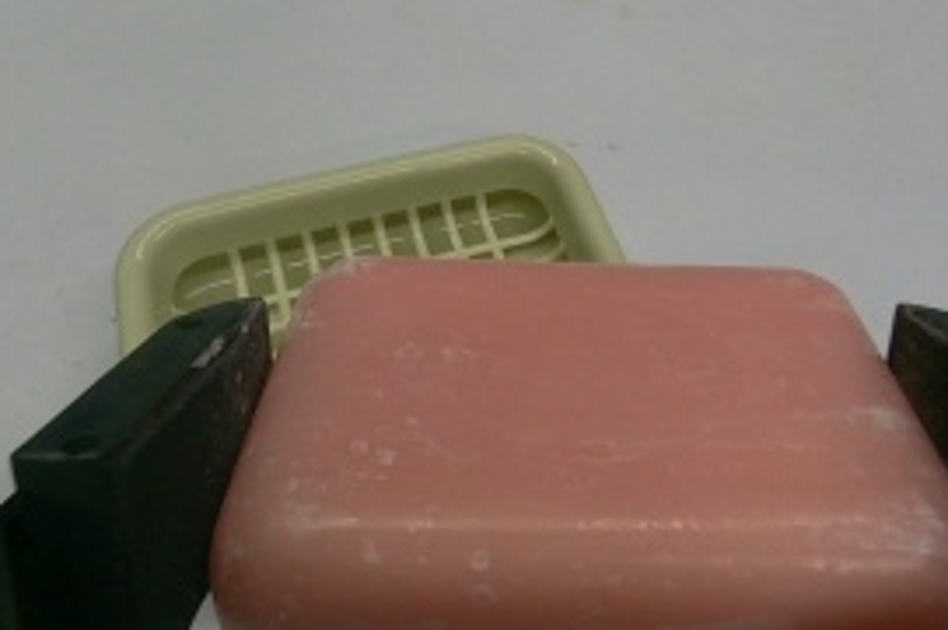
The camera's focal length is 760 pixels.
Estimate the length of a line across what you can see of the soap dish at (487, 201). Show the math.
True size: about 12.1 cm
Edges: (117, 297), (592, 193)
Apparent size = sqrt((592 - 117)^2 + (297 - 193)^2) = 486 px
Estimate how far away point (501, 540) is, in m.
0.07
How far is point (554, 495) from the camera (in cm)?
7.0
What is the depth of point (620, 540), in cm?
6.7
